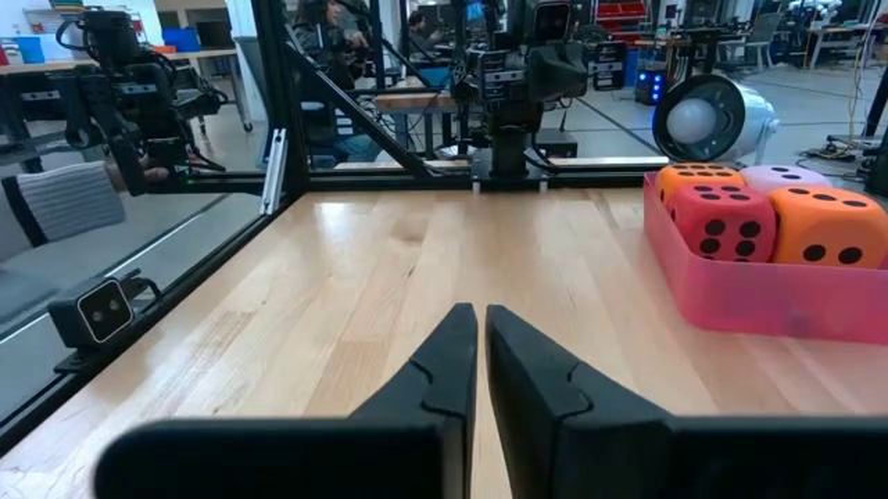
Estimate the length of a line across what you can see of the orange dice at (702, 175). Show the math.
Real size: about 8.5 cm
Edge pixels: (655, 185), (733, 169)
Apparent size = sqrt((733 - 655)^2 + (185 - 169)^2) = 80 px
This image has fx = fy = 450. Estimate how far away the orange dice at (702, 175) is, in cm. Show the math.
Distance from the camera = focal length * real size / apparent size = 450 * 8.5 / 80 = 47.8 cm
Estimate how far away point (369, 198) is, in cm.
72.2
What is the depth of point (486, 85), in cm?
59.8
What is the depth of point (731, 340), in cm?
35.8
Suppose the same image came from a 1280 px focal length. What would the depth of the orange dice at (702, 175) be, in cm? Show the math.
Distance from the camera = focal length * real size / apparent size = 1280 * 8.5 / 80 = 136.0 cm
